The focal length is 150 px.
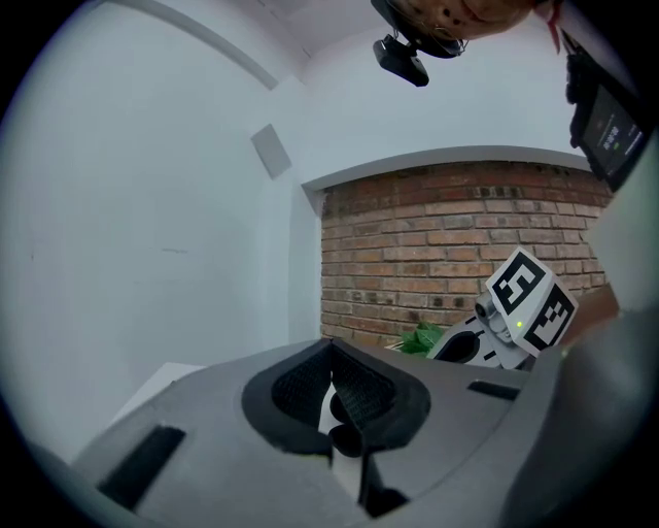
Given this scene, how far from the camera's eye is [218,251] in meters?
0.498

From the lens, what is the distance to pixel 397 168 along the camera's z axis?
53.5 centimetres

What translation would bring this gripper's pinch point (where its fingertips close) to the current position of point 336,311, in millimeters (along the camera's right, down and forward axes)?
(28, 174, 595)

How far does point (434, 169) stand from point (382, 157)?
24.2 centimetres

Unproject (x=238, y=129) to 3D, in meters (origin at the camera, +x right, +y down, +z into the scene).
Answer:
(-0.412, -0.614, 0.518)

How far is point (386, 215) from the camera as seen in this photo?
2.019 feet

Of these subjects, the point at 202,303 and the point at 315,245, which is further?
the point at 315,245

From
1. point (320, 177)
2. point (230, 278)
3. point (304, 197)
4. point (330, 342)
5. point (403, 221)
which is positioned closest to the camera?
point (330, 342)

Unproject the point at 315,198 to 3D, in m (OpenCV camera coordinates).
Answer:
(-0.066, -0.334, 0.763)

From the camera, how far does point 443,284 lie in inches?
19.15

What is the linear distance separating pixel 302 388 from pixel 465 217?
694mm

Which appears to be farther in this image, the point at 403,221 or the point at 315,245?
the point at 315,245

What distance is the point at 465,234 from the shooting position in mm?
454

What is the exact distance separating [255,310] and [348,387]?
0.643m

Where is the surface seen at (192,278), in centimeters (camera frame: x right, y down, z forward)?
(-44.8, 5.1, 41.2)

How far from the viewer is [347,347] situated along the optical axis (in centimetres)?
9.6

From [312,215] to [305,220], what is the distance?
0.220 ft

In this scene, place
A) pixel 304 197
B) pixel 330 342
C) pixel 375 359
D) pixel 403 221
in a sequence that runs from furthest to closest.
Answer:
1. pixel 304 197
2. pixel 403 221
3. pixel 330 342
4. pixel 375 359

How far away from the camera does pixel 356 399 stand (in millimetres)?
70

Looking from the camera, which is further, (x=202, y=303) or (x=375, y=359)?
(x=202, y=303)

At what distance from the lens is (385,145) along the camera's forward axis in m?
0.479

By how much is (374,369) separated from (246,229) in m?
0.673

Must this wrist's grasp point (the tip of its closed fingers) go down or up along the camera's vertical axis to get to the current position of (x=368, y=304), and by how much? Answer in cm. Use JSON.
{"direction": "down", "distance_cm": 12.0}

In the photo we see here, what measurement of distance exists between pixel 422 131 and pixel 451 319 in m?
0.689

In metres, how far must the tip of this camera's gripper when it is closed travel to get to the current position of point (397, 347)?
0.408

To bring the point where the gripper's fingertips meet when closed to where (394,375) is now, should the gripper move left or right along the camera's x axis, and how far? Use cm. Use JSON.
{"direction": "right", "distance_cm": 2.0}

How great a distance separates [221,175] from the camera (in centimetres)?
49.2
